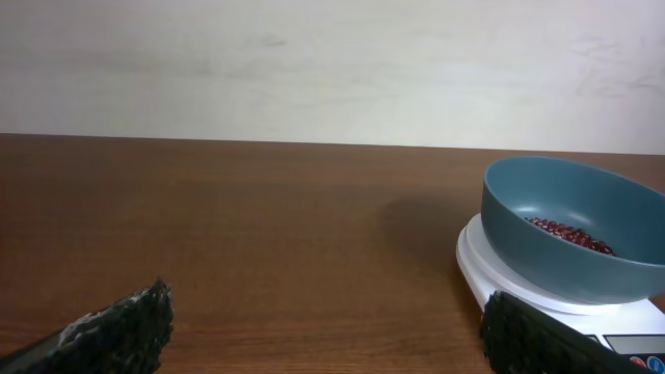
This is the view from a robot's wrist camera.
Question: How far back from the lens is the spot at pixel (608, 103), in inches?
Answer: 24.2

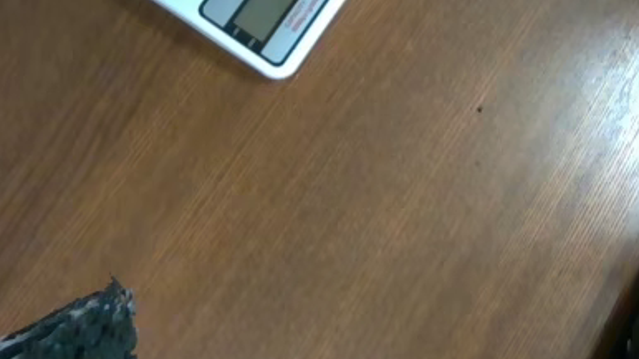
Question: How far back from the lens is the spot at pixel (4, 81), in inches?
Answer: 12.8

